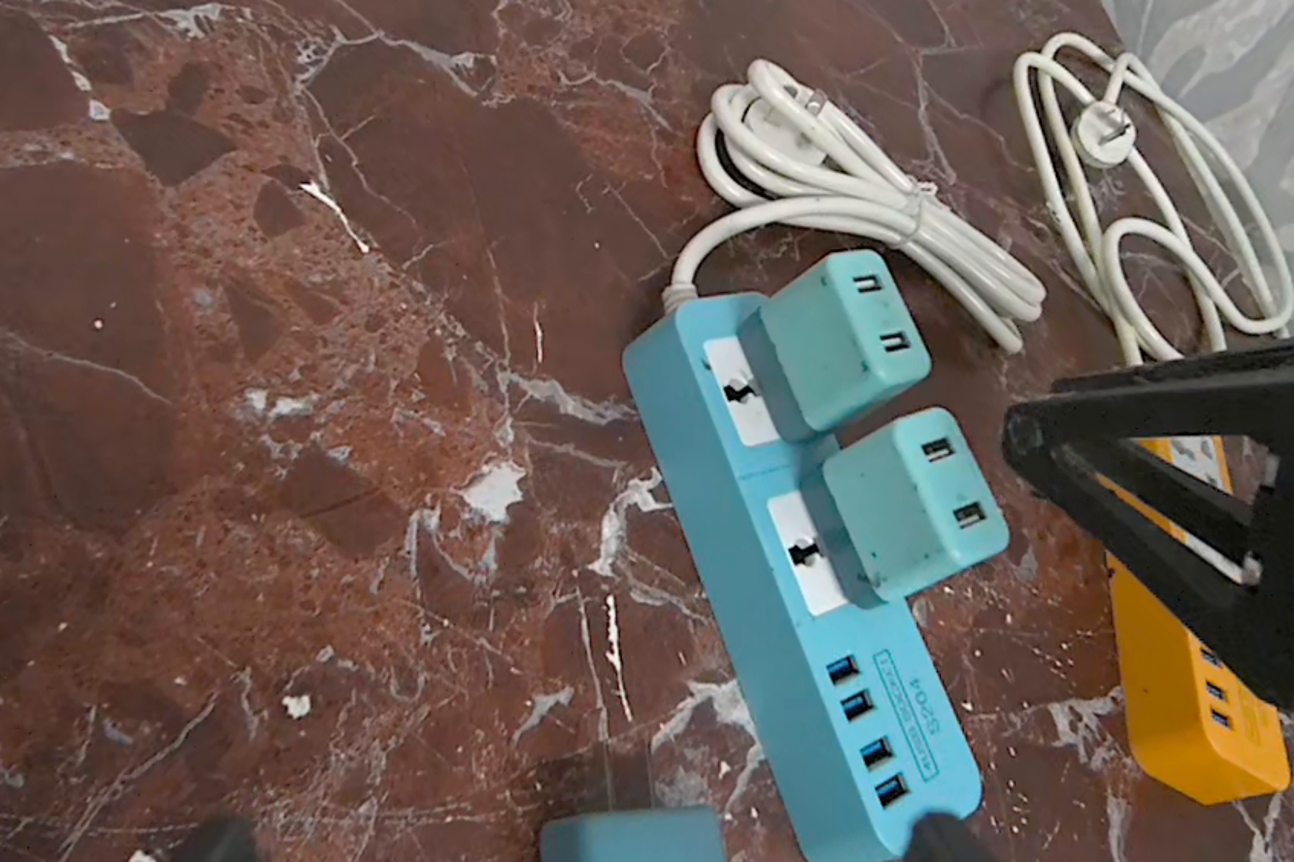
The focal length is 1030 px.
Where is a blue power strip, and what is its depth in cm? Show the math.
Position in the image: (868, 749)
Edge pixels: (713, 609), (994, 505)
Size in the image = √((994 - 713)² + (609 - 505)²) = 300 px
Real size ≈ 8.7 cm
Depth = focal length × real size / size in the image = 1030 × 8.7 / 300 = 29.9 cm
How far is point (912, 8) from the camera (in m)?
0.58
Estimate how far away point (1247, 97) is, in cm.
71.9
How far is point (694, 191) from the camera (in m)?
0.41
